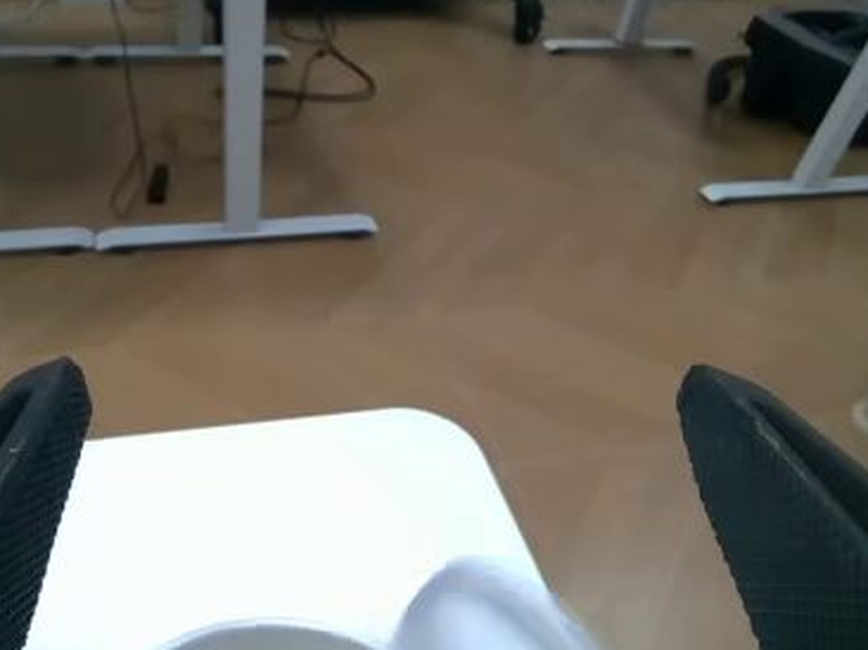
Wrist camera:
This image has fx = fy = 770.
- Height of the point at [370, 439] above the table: 0 mm
